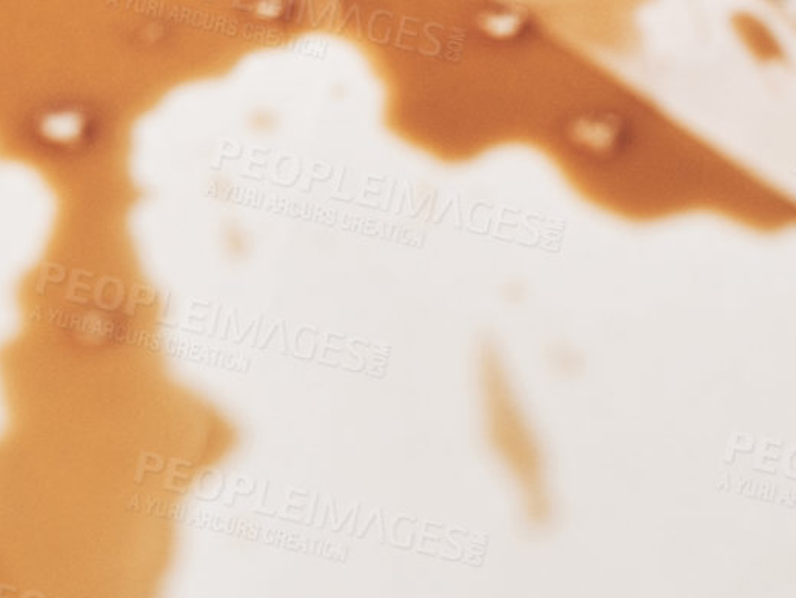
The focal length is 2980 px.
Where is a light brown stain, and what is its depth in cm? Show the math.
Pixel: (511, 433)
Edge pixels: (482, 346), (544, 521)
Apparent span = √((544 − 482)² + (521 − 346)²) = 186 px
Physical span ≈ 3.0 cm
Distance from the camera = focal length × physical span ÷ apparent span = 2980 × 3.0 ÷ 186 = 48.1 cm
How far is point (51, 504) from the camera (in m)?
0.478
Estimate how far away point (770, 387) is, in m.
0.488
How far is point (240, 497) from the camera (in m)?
0.480
